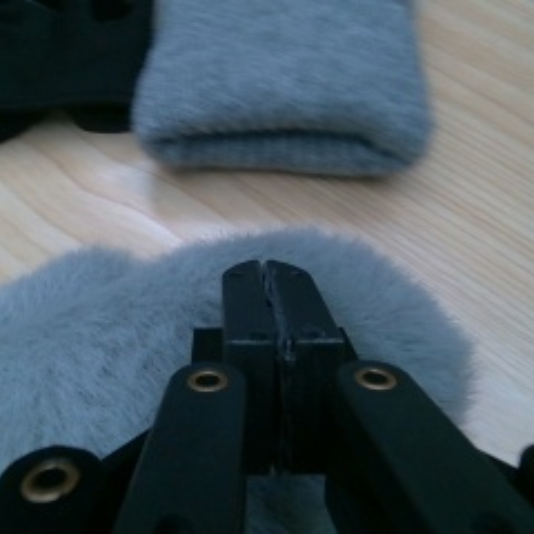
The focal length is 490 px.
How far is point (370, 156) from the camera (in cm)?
13.9
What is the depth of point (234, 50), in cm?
13.7
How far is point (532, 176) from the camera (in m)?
0.154
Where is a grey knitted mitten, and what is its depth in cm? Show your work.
Position in the image: (283, 83)
Endpoints: (139, 87), (423, 87)
Size in the image = 423 − 139 = 284 px
True size ≈ 8.0 cm
Depth = focal length × true size ÷ size in the image = 490 × 8.0 ÷ 284 = 13.8 cm
